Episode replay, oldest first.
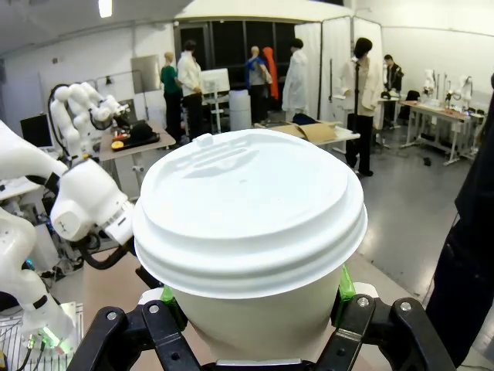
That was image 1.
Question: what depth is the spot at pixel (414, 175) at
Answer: I'd say 11.4 ft.

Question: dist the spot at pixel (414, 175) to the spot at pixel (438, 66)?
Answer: ~8.7 ft

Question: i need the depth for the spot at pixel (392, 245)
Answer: About 7.3 ft.

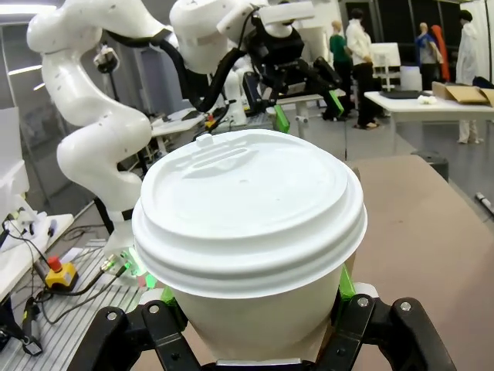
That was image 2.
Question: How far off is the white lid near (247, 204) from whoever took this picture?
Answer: I'd estimate 0.3 ft.

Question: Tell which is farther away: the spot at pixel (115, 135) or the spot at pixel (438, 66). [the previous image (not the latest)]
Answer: The spot at pixel (438, 66) lies farther out.

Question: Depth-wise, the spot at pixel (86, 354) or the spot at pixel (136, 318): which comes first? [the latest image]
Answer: It's the spot at pixel (86, 354).

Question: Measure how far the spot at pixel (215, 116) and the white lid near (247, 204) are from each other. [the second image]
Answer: Around 7.7 ft, point to point.

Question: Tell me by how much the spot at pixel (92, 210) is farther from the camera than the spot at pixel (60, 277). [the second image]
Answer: The gap is 7.4 ft.

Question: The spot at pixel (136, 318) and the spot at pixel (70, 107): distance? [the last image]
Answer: 2.0 ft

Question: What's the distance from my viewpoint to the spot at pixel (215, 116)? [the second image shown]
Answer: The depth is 7.7 ft.

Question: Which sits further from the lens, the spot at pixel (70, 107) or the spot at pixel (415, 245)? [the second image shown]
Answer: I'd go with the spot at pixel (70, 107).

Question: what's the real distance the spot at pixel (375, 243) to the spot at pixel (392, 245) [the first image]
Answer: The distance is about 0.5 ft.

